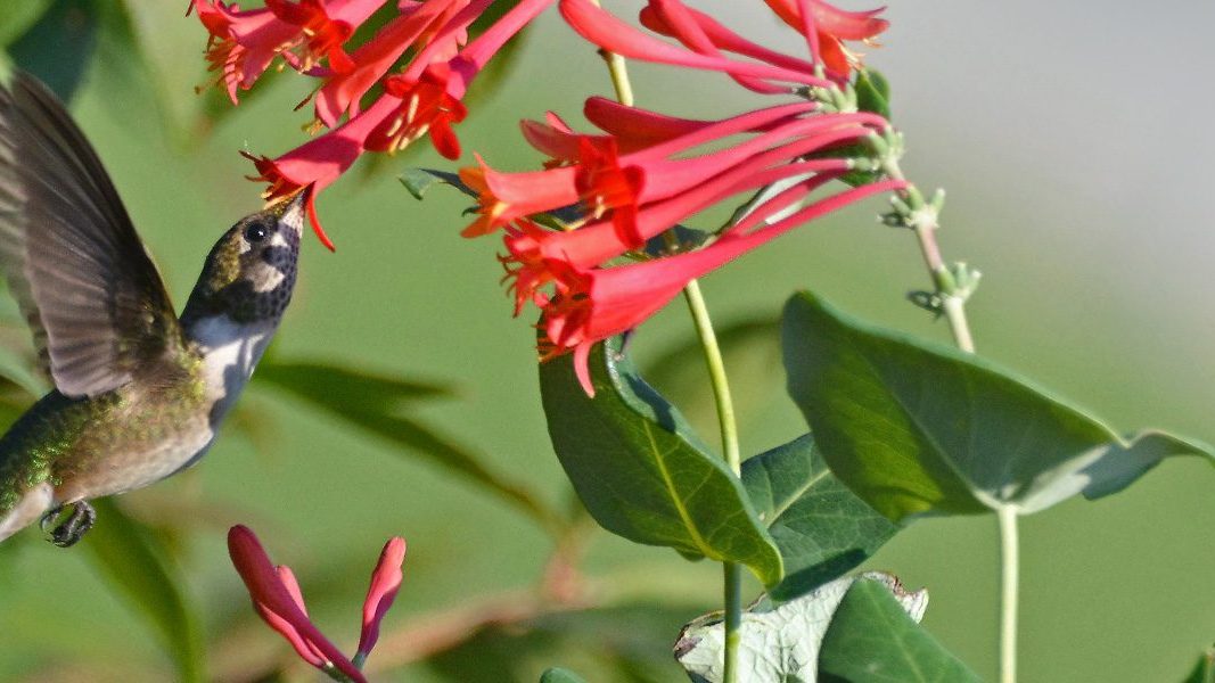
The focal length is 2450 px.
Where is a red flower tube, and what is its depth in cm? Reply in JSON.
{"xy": [653, 284], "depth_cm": 26.8}
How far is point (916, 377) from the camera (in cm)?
24.8
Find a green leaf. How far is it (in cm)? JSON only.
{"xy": [391, 425], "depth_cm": 39.8}
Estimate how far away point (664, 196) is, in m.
0.272
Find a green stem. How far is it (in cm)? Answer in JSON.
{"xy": [715, 375], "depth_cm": 27.1}
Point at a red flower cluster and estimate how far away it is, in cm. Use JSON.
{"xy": [294, 612], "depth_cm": 28.8}
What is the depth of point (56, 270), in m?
0.337
